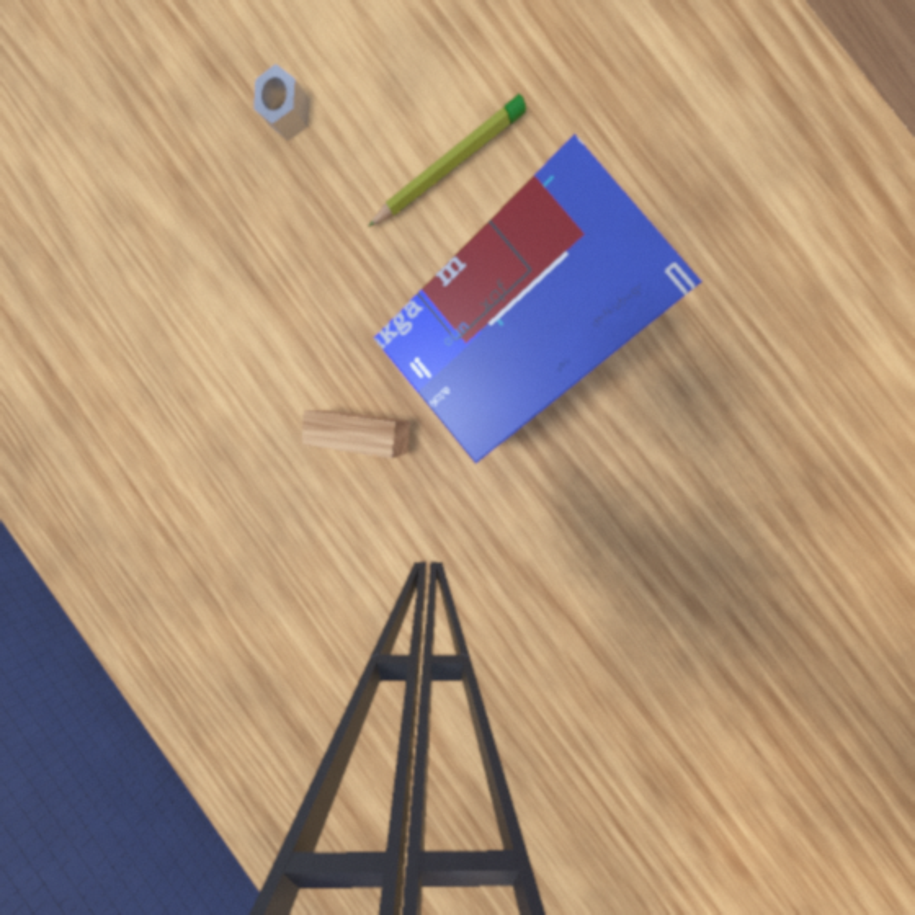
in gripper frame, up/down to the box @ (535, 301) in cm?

5.3 cm up.

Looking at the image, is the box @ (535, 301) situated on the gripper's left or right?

Right.

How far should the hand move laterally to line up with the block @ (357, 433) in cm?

5.0 cm left.

